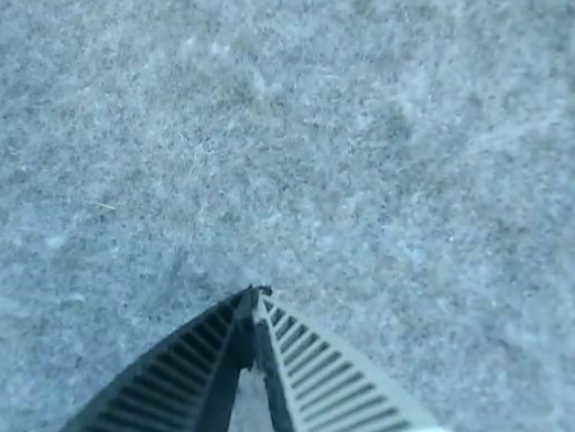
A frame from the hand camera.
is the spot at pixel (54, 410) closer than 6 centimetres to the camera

no

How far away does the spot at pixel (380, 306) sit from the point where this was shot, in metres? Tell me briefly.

The spot at pixel (380, 306) sits 0.132 metres from the camera.

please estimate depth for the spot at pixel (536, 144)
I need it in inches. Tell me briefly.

Seen from the camera, the spot at pixel (536, 144) lies at a depth of 5.3 inches.

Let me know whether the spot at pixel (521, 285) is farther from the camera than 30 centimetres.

no

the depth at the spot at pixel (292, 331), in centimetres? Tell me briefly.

From the lens, the spot at pixel (292, 331) is about 10.6 centimetres away.

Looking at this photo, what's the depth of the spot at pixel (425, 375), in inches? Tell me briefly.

Relative to the camera, the spot at pixel (425, 375) sits at a depth of 5.1 inches.

